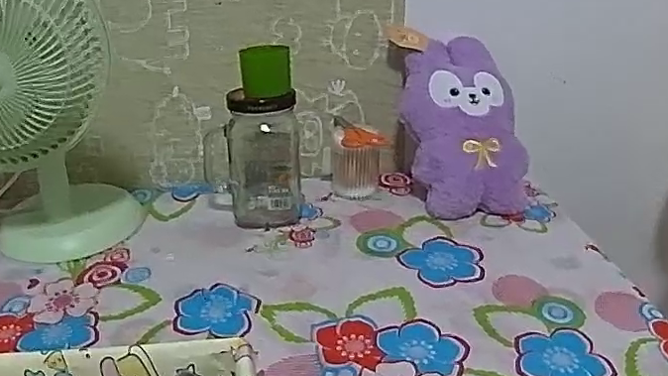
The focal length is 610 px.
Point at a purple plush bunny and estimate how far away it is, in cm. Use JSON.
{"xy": [462, 127], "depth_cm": 64.1}
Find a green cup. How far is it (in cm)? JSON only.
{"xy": [266, 73], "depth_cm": 59.4}
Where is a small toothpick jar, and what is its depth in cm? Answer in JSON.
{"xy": [358, 162], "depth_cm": 68.9}
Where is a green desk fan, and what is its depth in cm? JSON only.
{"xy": [0, 97], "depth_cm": 48.4}
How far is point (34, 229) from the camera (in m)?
0.628
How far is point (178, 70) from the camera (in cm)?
71.7
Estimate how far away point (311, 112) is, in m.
0.750
